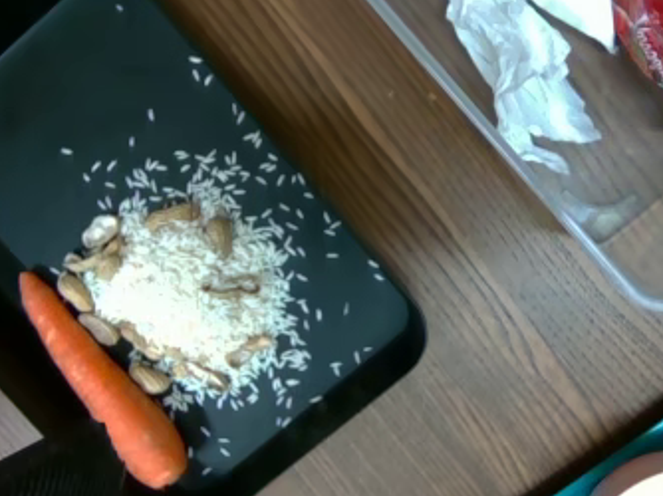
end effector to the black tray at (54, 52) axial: 0.265 m.
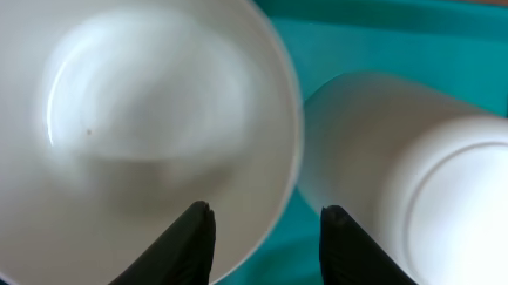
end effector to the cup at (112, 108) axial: 0.068 m.
